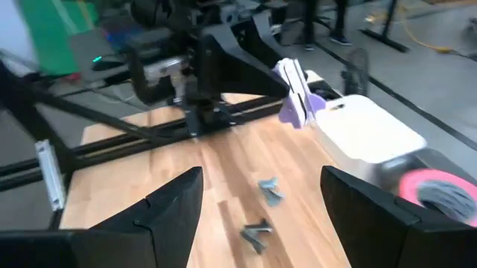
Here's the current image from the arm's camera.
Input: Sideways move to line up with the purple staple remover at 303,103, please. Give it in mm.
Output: Roughly 36 mm to the right.
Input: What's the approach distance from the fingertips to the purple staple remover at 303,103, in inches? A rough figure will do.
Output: 3 in ahead.
